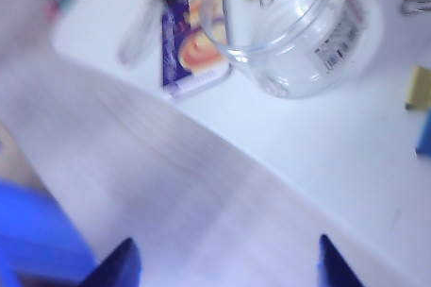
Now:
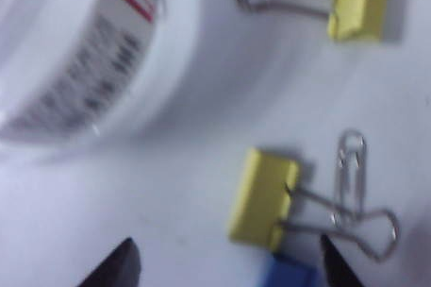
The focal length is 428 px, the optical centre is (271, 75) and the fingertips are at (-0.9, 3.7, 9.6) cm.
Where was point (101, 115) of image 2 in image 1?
[342, 60]
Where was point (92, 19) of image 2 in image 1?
[342, 11]
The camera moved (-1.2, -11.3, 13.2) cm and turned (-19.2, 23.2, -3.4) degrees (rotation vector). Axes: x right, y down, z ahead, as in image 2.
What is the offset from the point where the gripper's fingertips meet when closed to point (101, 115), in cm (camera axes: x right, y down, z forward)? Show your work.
In image 1: (342, 60)
Lens distortion: small
Corrected for the turn = (342, 60) rotated by (19.2, -23.2, 3.4) degrees = (169, -95)
Parallax in y = -95 - 115 = -210 px
Pixels from centre = -95 - 75 = -170 px
Depth = (focal length · move down - pixels from centre · move ahead) / parallax = (428 · (-11.3) - (-170) · 13.2) / (-210) = (-4836.4 - (-2244)) / (-210) = -2592.4 / (-210) = 12.3 cm
Right of the camera = (x - centre x) · depth / focal length = (101 - 271) · 12.3 / 428 = -4.9 cm
Down from the camera = (y - centre y) · depth / focal length = (115 - 75) · 12.3 / 428 = 1.1 cm
Offset = (right, down, depth) - fingertips = (-4.9, 1.1, 12.3) - (-0.9, 3.7, 9.6) = (-4.0, -2.6, 2.7) cm
Between the fingers? no
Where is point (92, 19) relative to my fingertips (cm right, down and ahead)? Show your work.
In image 1: (342, 11)
Lens distortion: small
Corrected for the turn = (342, 11) rotated by (19.2, -23.2, 3.4) degrees = (171, -154)
Parallax in y = -154 - 19 = -173 px
Pixels from centre = -154 - 75 = -229 px
Depth = (focal length · move down - pixels from centre · move ahead) / parallax = (428 · (-11.3) - (-229) · 13.2) / (-173) = (-4836.4 - (-3022.8)) / (-173) = -1813.6 / (-173) = 10.5 cm
Right of the camera = (x - centre x) · depth / focal length = (92 - 271) · 10.5 / 428 = -4.4 cm
Down from the camera = (y - centre y) · depth / focal length = (19 - 75) · 10.5 / 428 = -1.4 cm
Offset = (right, down, depth) - fingertips = (-4.4, -1.4, 10.5) - (-0.9, 3.7, 9.6) = (-3.5, -5.1, 0.9) cm
Between the fingers? no
